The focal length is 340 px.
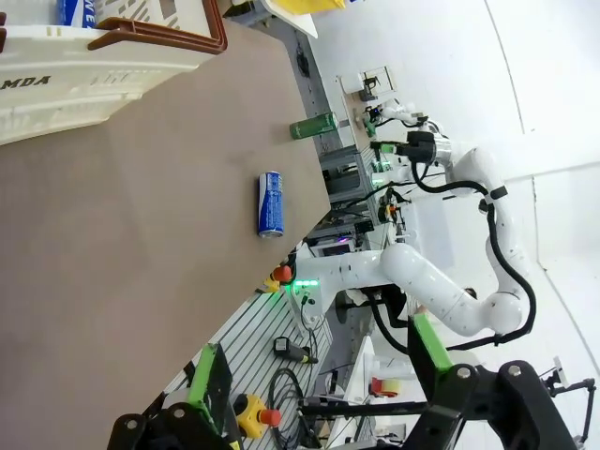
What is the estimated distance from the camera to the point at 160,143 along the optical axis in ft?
1.55

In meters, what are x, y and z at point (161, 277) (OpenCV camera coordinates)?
(-0.192, 0.063, 0.440)

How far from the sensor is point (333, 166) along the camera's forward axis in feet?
9.35

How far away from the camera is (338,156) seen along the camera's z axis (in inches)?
111.52

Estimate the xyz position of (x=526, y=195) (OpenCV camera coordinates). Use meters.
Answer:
(2.843, -0.450, 3.627)

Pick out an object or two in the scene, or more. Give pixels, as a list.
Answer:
- thin black cable [490,223]

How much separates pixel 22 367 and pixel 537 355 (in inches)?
136.72

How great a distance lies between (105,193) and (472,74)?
13.873 feet

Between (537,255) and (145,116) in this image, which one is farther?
(537,255)

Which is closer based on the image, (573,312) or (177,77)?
(177,77)

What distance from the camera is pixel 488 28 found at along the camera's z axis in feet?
10.05

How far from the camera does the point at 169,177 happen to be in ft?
1.59

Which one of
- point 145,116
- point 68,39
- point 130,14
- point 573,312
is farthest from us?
point 573,312

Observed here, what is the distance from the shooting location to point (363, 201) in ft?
8.73

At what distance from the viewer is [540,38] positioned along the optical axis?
2.80 m

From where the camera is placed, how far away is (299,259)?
3.519ft

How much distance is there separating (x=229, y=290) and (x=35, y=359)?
1.180ft

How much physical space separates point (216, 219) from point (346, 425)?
2.792 ft
